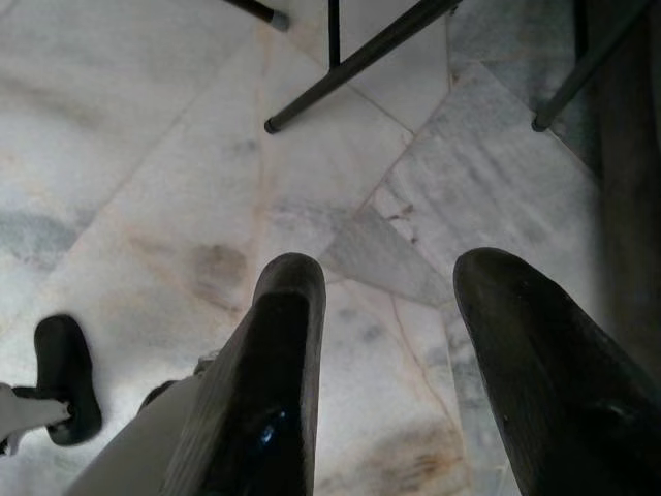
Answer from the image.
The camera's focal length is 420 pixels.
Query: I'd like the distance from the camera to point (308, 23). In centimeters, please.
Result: 67 centimeters.
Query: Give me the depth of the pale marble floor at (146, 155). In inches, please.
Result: 26 inches.
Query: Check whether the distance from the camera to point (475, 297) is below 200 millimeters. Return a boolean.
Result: True
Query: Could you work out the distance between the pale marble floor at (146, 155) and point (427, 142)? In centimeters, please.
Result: 45 centimeters.
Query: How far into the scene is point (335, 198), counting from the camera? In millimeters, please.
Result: 672 millimeters.
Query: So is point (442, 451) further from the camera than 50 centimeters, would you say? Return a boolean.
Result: True
